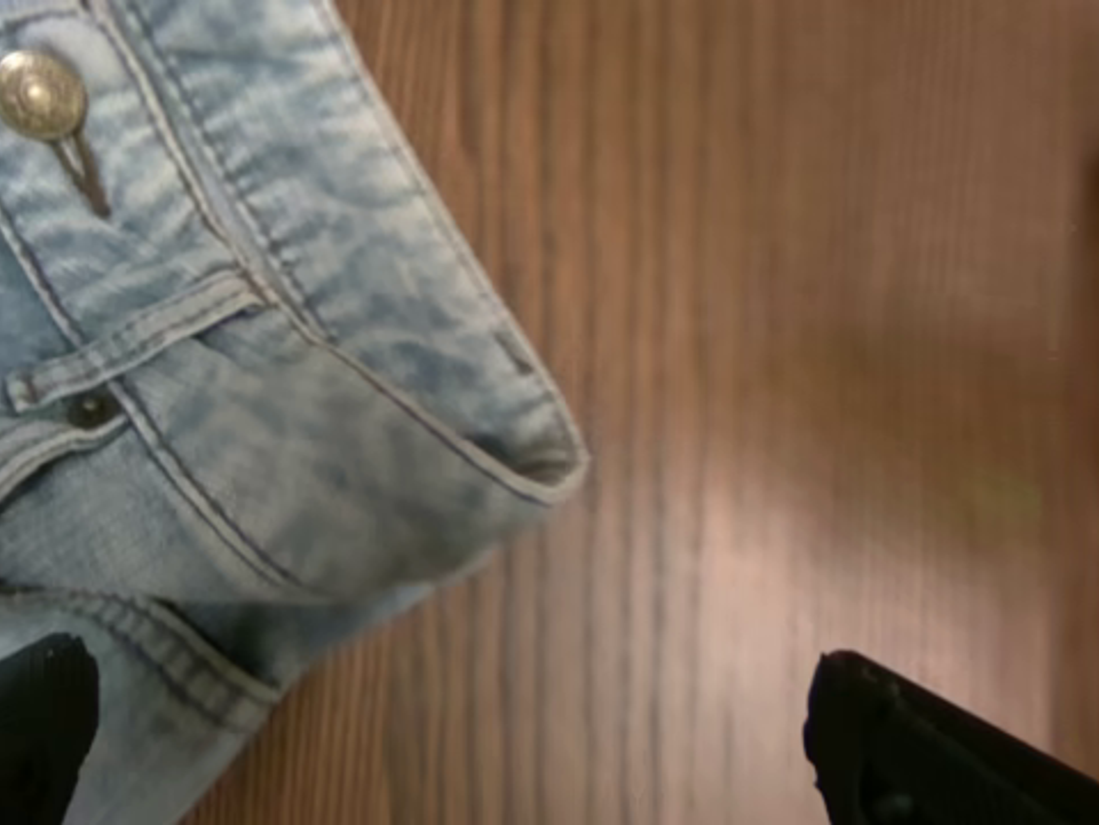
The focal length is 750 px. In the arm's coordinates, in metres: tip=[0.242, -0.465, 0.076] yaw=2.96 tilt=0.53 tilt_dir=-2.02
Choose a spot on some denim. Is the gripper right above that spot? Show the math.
Denim: at (335, 443)
Spot straight below the gripper: (403, 580)
Gap right in the image ≈ -0.016 m
Gap up in the image ≈ 0.032 m
Image right, in the arm's axes = (cos(yaw), sin(yaw)) = (cos(2.96), sin(2.96)) = (-0.984, 0.181)
Image up, in the arm's axes = (-sin(yaw), cos(yaw)) = (-0.181, -0.984)
Move = gap right · image right + gap up · image up = -0.016 · (-0.984, 0.181) + 0.032 · (-0.181, -0.984) = (0.010, -0.034) m
New position = tip + move = (0.242, -0.465) + (0.010, -0.034) = (0.252, -0.499) m
Distance to move = √(0.010² + (-0.034)²) = 0.035 m
Lined up (within 0.02 m)? 0.035 ≥ 0.02, so no
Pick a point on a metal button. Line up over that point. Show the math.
Metal button: at (40, 101)
Spot straight below the gripper: (403, 580)
Gap right in the image ≈ -0.079 m
Gap up in the image ≈ 0.101 m
Image right, in the arm's axes = (cos(yaw), sin(yaw)) = (cos(2.96), sin(2.96)) = (-0.984, 0.181)
Image up, in the arm's axes = (-sin(yaw), cos(yaw)) = (-0.181, -0.984)
Move = gap right · image right + gap up · image up = -0.079 · (-0.984, 0.181) + 0.101 · (-0.181, -0.984) = (0.059, -0.114) m
New position = tip + move = (0.242, -0.465) + (0.059, -0.114) = (0.301, -0.579) m
Distance to move = √(0.059² + (-0.114)²) = 0.128 m
Lined up already (within 0.02 m)? 0.128 ≥ 0.02, so no
